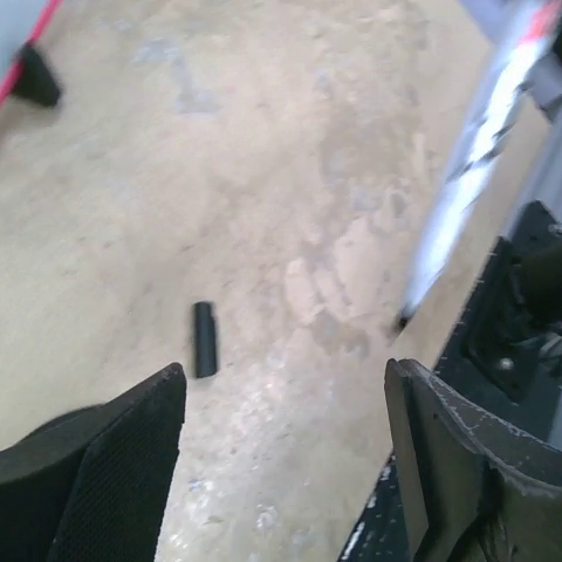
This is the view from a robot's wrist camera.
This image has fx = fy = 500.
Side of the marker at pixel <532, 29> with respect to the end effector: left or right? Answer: right
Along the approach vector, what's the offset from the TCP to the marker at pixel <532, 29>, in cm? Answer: 2.7
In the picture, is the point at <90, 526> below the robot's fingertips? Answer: yes
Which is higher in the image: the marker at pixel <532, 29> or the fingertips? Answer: the marker at pixel <532, 29>
